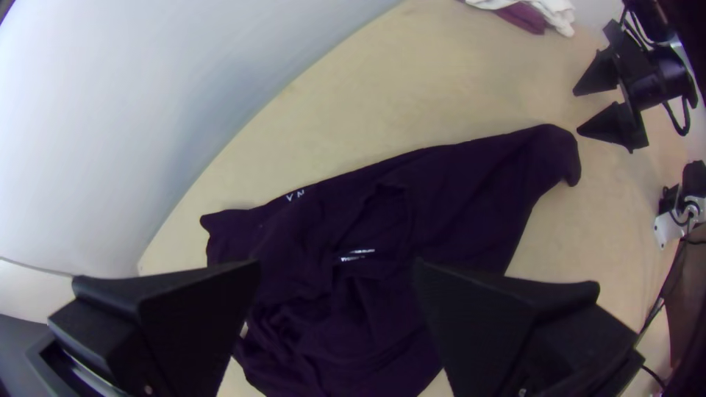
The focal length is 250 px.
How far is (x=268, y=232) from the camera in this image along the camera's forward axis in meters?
0.292

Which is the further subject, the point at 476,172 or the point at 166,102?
the point at 166,102

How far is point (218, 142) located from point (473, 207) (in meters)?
0.585

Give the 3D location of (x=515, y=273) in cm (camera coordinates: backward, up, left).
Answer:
(-23.9, -8.4, -21.5)

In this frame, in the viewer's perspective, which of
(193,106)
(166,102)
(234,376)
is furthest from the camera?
(193,106)

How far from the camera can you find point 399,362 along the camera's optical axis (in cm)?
25.0

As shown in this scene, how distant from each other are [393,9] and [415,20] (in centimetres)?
6.9

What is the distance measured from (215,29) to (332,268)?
1.608 ft

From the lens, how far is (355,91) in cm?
39.0

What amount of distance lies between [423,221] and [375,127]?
6.82 inches

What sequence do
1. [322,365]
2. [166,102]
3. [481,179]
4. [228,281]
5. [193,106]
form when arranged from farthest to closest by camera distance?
[193,106] > [166,102] > [322,365] > [481,179] > [228,281]

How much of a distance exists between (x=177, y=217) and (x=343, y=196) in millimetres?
405

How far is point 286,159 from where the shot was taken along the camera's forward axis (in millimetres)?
403

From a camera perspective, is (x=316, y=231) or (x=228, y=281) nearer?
(x=228, y=281)

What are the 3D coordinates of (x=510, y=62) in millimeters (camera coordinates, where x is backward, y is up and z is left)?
(-297, 235, -292)

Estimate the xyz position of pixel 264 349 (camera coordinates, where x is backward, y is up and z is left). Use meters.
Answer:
(-0.301, -0.203, 0.098)

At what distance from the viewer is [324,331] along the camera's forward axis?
0.819 ft

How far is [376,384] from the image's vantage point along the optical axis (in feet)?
0.828

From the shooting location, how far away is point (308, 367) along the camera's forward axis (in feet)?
0.924

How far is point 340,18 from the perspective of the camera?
50.4 centimetres

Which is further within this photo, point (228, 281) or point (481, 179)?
point (481, 179)

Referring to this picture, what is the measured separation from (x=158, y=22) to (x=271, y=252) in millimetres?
463

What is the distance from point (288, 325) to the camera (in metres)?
0.283
